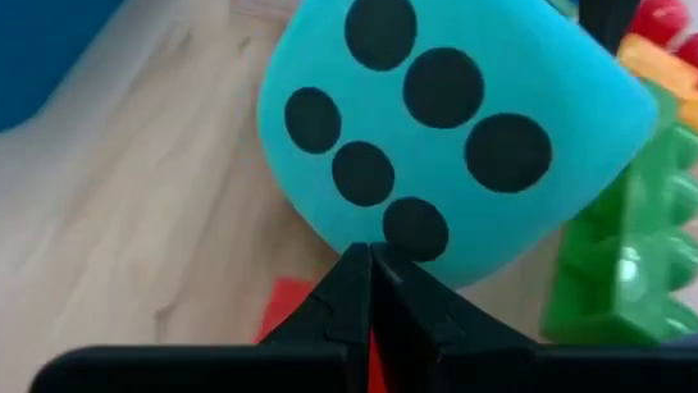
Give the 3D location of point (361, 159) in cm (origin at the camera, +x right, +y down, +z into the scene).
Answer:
(0.3, -0.9, 10.5)

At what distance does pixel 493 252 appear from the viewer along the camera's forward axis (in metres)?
0.101

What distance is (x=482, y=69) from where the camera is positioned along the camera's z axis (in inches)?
3.34

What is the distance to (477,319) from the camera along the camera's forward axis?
0.217 ft

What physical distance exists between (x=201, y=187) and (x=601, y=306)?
0.146 meters

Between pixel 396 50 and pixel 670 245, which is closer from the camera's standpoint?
pixel 396 50

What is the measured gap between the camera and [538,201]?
9.1 centimetres

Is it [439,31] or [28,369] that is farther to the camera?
[28,369]

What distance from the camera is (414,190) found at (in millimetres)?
101

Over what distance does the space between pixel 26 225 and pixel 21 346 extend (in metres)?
0.041

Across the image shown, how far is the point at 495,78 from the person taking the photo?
0.085m

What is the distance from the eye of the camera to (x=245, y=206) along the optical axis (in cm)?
15.7

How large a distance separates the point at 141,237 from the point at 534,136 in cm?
12.7

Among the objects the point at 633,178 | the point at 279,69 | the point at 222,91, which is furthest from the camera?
the point at 222,91

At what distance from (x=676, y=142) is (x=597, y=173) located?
125 mm

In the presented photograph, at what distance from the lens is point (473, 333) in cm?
6.1

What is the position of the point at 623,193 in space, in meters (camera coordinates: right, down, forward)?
(0.103, -0.001, 0.159)

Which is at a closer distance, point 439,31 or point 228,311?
point 439,31

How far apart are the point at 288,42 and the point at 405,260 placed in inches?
2.40

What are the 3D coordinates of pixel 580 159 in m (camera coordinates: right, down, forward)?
(0.047, -0.008, 0.085)

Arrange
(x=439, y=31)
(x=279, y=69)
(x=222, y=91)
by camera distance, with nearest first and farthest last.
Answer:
(x=439, y=31)
(x=279, y=69)
(x=222, y=91)

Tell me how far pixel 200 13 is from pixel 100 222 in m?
0.123

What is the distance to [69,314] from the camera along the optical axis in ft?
0.413
